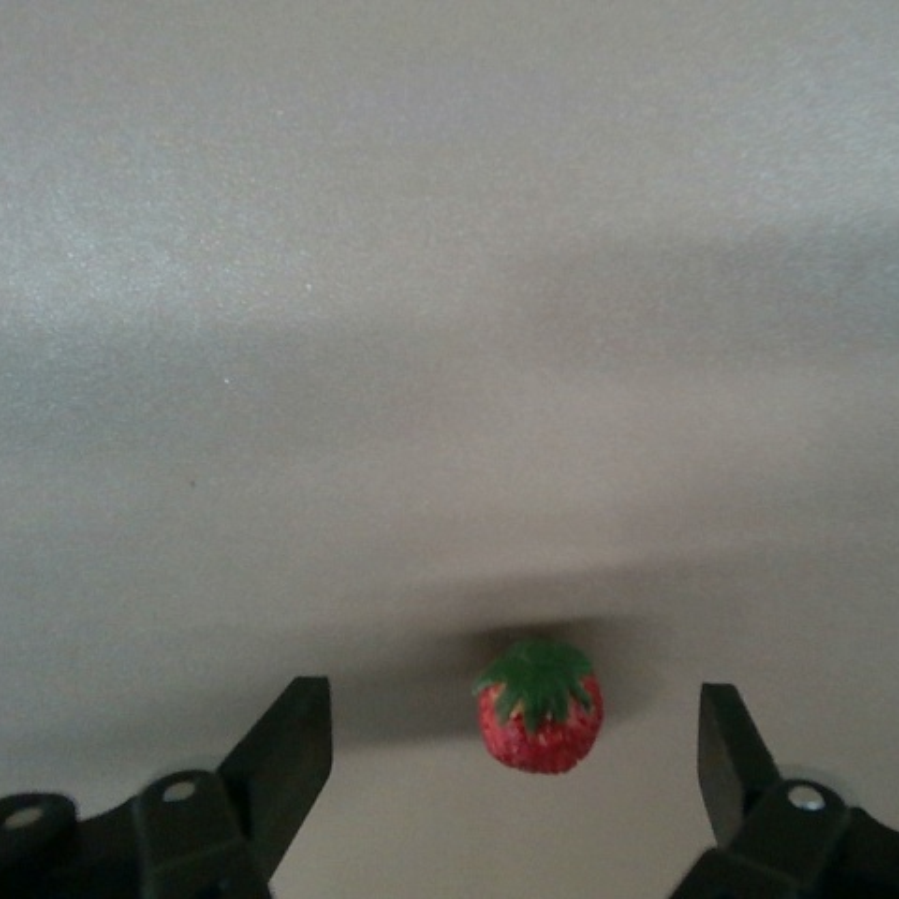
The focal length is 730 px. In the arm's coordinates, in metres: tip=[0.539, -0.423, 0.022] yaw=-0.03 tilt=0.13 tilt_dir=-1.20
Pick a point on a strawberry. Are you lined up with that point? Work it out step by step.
Strawberry: pixel (540, 692)
Going straight down, the gripper lands at: (514, 725)
Offset right in the image ≈ 0.007 m
Offset up in the image ≈ 0.005 m
Image right, in the arm's axes = (cos(yaw), sin(yaw)) = (cos(-0.03), sin(-0.03)) = (1.000, -0.030)
Image up, in the arm's axes = (-sin(yaw), cos(yaw)) = (0.030, 1.000)
Move = offset right × image right + offset up × image up = 0.007 × (1.000, -0.030) + 0.005 × (0.030, 1.000) = (0.007, 0.005) m
Target = tip + move = (0.539, -0.423) + (0.007, 0.005) = (0.546, -0.418) m
Distance to move = √(0.007² + 0.005²) = 0.009 m
Lined up (within 0.02 m)? 0.009 < 0.02, so yes
